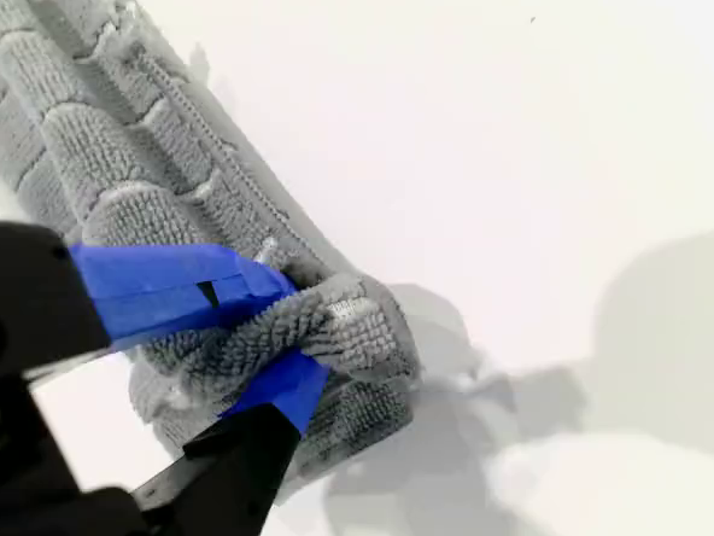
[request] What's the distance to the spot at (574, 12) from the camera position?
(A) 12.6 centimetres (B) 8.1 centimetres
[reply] A
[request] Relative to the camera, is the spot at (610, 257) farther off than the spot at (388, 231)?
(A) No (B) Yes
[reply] A
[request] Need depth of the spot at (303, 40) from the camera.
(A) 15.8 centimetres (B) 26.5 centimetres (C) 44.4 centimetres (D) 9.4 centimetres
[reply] A
